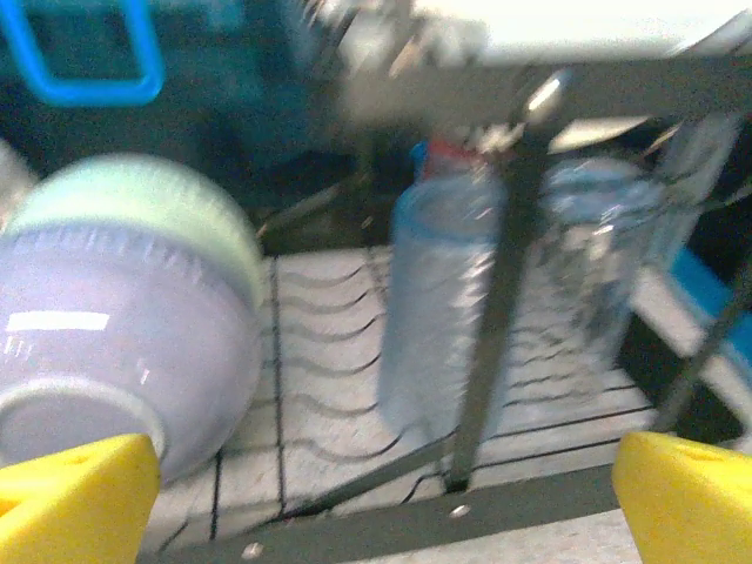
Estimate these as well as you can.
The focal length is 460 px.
On the horizontal axis of the image, the gripper is positioned relative to the green bowl at (155, 194) on the right.
Toward the dish rack at (311, 482), the green bowl at (155, 194) must move in the image in this vertical direction: down.
To come in line with the gripper, the dish rack at (311, 482) has to travel across the image to the right.
